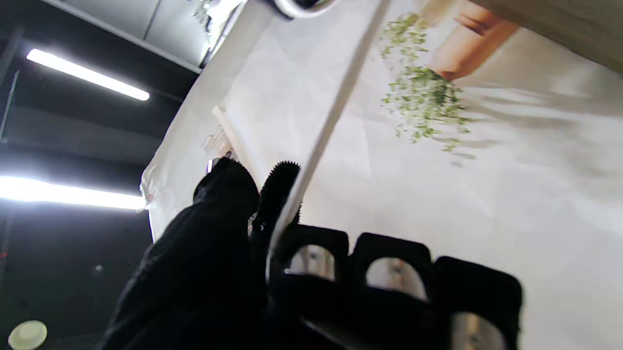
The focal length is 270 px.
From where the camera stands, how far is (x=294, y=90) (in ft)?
2.109

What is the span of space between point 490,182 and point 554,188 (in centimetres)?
6.6

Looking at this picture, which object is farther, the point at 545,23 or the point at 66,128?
the point at 66,128

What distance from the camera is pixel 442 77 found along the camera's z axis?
428 millimetres

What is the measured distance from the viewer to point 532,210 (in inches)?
12.98

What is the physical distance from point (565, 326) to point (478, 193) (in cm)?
17.6

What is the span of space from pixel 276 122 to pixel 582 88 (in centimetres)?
53.9

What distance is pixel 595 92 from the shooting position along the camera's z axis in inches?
12.02

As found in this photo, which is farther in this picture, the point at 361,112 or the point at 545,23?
the point at 361,112

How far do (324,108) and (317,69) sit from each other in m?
0.101

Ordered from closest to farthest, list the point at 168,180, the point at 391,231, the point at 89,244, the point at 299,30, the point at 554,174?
1. the point at 554,174
2. the point at 391,231
3. the point at 299,30
4. the point at 168,180
5. the point at 89,244

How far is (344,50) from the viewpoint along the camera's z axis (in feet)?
1.841

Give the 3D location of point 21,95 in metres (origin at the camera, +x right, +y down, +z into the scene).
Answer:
(-2.983, -0.998, 2.764)

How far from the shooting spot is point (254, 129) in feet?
2.364

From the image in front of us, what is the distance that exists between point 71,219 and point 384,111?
3.275m

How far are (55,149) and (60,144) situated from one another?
0.264 feet

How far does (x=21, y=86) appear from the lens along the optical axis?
2789 mm

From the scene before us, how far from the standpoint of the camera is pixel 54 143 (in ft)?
9.304

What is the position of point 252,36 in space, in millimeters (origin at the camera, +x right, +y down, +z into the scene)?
(-143, -442, 766)

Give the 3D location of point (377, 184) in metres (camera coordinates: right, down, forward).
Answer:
(0.137, -0.008, 0.479)

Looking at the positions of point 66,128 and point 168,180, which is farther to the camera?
point 66,128

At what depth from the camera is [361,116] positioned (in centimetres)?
51.8

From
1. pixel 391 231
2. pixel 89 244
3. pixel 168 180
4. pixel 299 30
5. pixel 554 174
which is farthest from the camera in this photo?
pixel 89 244
